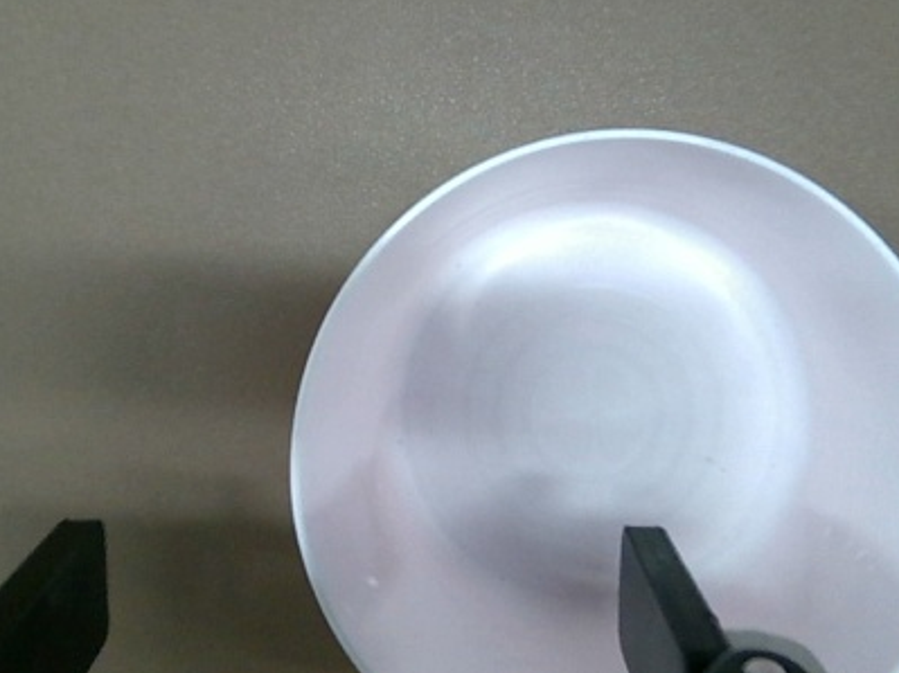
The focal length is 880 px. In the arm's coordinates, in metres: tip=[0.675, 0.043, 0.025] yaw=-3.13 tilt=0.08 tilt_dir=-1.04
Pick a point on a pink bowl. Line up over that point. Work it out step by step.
Pink bowl: pixel (632, 408)
Where the gripper would land: (376, 505)
Error right in the picture ~ 0.055 m
Error up in the picture ~ 0.017 m
Picture right, in the arm's axes = (cos(yaw), sin(yaw)) = (cos(-3.13), sin(-3.13)) = (-1.000, -0.012)
Picture up, in the arm's axes = (-sin(yaw), cos(yaw)) = (0.012, -1.000)
Move = error right * picture right + error up * picture up = 0.055 * (-1.000, -0.012) + 0.017 * (0.012, -1.000) = (-0.055, -0.018) m
Goal = tip + move = (0.675, 0.043) + (-0.055, -0.018) = (0.620, 0.025) m
Distance to move = sqrt((-0.055)**2 + (-0.018)**2) = 0.058 m
Lined up already (within 0.02 m)? 0.058 >= 0.02, so no
